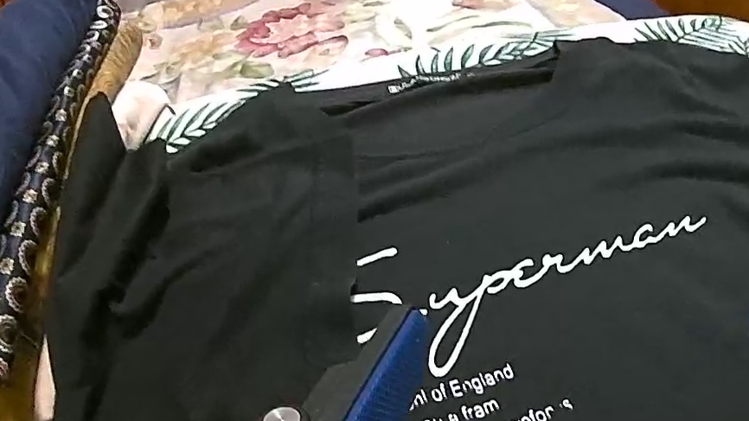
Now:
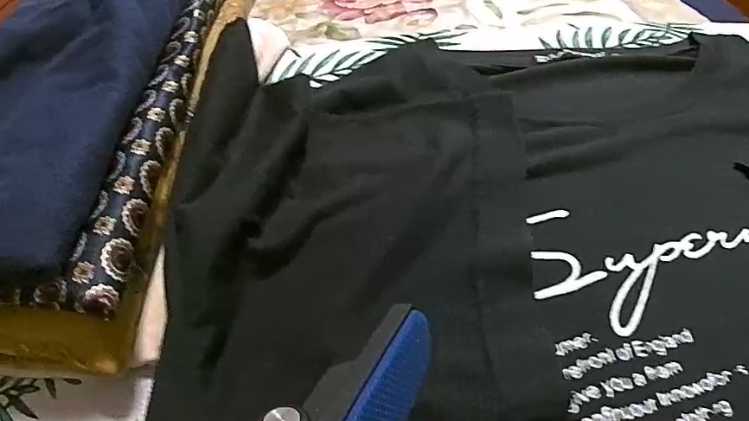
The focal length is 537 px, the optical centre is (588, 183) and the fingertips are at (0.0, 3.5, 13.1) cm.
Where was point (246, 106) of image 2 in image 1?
[111, 176]
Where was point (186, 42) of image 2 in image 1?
[57, 121]
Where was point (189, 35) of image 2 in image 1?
[60, 114]
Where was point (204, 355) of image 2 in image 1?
[84, 413]
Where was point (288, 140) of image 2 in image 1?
[144, 207]
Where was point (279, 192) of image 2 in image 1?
[140, 256]
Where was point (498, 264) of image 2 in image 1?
[322, 310]
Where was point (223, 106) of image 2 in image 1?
[88, 181]
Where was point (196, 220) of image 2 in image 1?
[68, 292]
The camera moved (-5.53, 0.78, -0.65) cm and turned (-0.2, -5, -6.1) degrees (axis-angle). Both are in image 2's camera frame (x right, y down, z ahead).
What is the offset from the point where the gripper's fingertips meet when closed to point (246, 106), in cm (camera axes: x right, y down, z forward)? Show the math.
In image 1: (111, 176)
Lens distortion: too large to triangulate
Depth ≈ 20.4 cm
Right of the camera ≈ -15.4 cm
Down from the camera ≈ -3.5 cm
Offset = (right, down, depth) - fingertips = (-15.4, -3.5, 20.4) - (0.0, 3.5, 13.1) = (-15.4, -7.0, 7.3) cm
If I closed now, would that point be between the fingertips? no
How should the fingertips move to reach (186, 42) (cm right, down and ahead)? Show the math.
In image 1: (57, 121)
Lens distortion: too large to triangulate
Depth ≈ 19.4 cm
Right of the camera ≈ -19.0 cm
Down from the camera ≈ -6.6 cm
Offset = (right, down, depth) - fingertips = (-19.0, -6.6, 19.4) - (0.0, 3.5, 13.1) = (-19.0, -10.1, 6.3) cm
If I closed now, would that point be between the fingertips? no
